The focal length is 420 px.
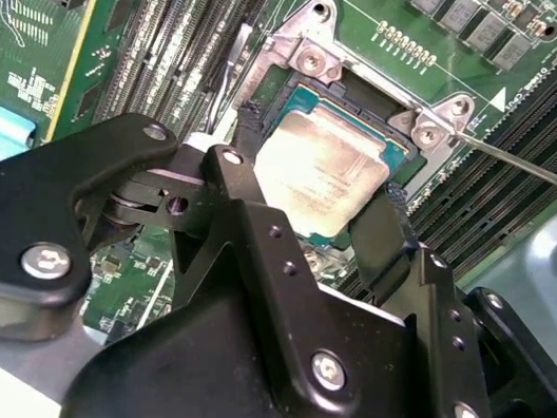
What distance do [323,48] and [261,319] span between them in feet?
0.29

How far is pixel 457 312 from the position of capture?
0.10m

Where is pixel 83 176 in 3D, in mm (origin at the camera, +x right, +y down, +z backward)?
(-37, -6, -80)

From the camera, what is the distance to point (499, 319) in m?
0.11

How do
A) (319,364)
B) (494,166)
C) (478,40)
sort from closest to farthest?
(319,364) → (478,40) → (494,166)

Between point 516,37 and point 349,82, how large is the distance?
0.05 m

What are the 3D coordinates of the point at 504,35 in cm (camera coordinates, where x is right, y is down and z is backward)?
(6.7, -5.1, -12.0)

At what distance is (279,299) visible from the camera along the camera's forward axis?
7.1 cm

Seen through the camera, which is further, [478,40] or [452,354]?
[478,40]

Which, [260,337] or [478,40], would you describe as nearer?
[260,337]

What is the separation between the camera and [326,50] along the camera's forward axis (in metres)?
0.13

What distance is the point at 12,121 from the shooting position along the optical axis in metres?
0.15

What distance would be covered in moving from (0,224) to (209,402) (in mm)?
41

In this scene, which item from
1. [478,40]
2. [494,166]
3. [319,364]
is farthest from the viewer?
[494,166]

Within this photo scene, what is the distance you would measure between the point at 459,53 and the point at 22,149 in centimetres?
15.6

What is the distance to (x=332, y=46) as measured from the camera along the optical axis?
0.416 ft

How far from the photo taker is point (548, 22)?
4.77 inches

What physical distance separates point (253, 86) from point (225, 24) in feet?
0.07

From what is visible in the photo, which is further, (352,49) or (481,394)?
(352,49)

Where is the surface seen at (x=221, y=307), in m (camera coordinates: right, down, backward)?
(-0.010, 0.017, -0.073)

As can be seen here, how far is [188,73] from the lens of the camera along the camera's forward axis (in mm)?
135

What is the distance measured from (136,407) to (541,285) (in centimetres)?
15.7

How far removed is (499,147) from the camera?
0.14 metres
